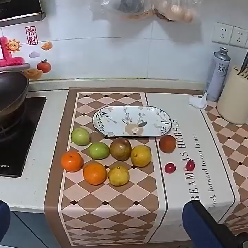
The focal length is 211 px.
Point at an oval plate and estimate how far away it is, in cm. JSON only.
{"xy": [133, 121], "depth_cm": 73.7}
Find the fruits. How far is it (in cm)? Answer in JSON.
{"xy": [98, 151], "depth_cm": 61.2}
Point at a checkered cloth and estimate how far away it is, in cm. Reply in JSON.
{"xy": [111, 209], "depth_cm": 52.5}
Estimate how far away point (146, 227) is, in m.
0.589
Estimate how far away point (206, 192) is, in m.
0.534
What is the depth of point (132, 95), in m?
0.860
